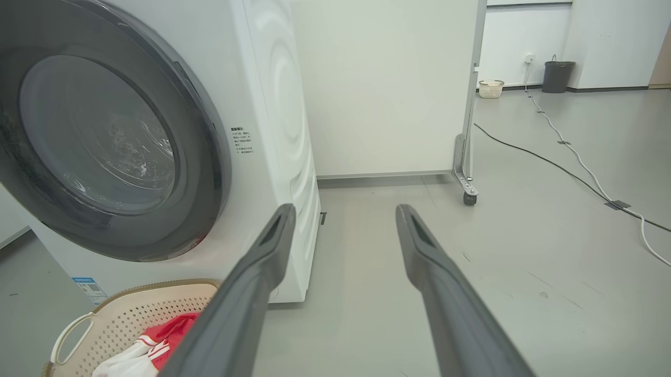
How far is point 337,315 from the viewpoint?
0.64 meters

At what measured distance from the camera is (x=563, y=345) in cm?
50.0

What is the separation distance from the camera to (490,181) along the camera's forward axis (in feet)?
3.56

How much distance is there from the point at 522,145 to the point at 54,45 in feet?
5.69

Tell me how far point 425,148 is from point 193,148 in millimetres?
864

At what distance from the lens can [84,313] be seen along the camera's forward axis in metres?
0.71

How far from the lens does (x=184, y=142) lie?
0.41 metres

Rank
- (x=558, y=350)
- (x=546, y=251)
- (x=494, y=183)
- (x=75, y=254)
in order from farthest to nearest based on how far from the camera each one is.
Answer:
1. (x=494, y=183)
2. (x=546, y=251)
3. (x=75, y=254)
4. (x=558, y=350)

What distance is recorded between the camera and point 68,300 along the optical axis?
0.77 metres

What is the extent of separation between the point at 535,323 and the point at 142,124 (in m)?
0.87

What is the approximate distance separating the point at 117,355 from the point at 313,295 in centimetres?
43.3

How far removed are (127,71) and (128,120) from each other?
0.11 meters

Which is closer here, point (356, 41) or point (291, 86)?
point (291, 86)

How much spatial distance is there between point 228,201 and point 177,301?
0.966ft

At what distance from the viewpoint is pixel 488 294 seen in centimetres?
62.9

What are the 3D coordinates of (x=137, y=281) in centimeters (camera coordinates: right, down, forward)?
(-48.1, 17.5, 62.3)

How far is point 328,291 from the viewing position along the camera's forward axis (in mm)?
707

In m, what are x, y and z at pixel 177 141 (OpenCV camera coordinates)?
(-0.254, -0.111, 0.417)

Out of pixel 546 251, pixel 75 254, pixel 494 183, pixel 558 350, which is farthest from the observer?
pixel 494 183

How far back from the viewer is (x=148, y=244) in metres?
0.52

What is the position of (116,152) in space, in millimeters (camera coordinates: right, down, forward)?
(-413, -108, 481)

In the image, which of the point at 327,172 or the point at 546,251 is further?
the point at 327,172

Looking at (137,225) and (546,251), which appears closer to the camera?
(137,225)
